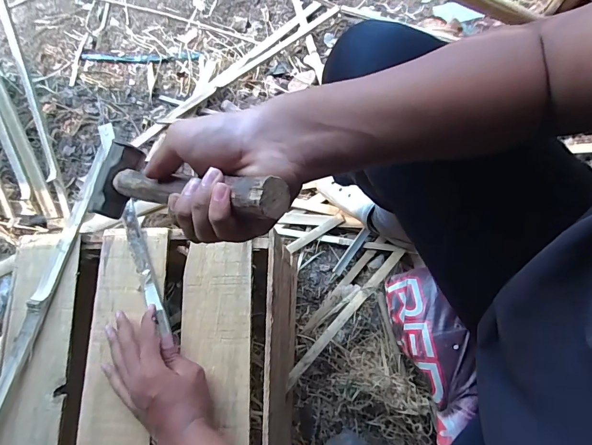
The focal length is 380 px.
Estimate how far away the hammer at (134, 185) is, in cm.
32.2
